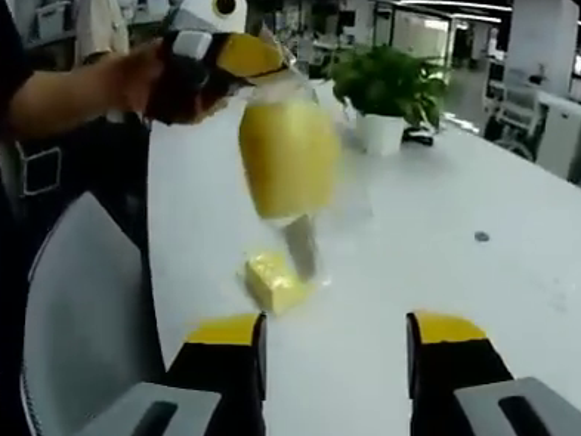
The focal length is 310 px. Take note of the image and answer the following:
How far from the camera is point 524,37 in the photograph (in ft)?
11.38

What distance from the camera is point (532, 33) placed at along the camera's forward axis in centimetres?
329.5

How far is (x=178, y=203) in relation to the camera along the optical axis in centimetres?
66.9

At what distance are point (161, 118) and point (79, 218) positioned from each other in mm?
232

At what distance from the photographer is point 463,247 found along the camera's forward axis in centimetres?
52.6

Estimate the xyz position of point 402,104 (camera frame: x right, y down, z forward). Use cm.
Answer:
(28.6, -29.1, 72.6)

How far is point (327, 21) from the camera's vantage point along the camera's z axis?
520.3 centimetres

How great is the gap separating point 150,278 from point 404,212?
0.51m

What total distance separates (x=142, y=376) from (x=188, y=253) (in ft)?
0.81

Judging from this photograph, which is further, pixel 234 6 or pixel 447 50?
pixel 447 50

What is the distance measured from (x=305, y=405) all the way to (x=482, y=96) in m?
5.73

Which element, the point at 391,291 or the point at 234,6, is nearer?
the point at 234,6

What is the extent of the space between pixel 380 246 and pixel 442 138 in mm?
712

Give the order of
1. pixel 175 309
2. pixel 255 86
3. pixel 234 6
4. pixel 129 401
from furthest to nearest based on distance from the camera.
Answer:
pixel 175 309 > pixel 234 6 > pixel 255 86 > pixel 129 401

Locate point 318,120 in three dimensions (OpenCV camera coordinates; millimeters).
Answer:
(15, -55, 171)

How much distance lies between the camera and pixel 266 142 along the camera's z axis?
0.17m

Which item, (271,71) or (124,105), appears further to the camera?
(124,105)

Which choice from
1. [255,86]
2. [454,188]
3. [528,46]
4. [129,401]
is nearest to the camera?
[129,401]

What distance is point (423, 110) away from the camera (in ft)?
2.49

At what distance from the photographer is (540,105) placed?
2170 millimetres

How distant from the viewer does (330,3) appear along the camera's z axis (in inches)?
197.36

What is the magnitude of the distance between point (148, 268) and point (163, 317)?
0.12 metres

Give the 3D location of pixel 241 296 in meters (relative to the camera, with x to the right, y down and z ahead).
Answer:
(-0.075, 0.118, 0.457)
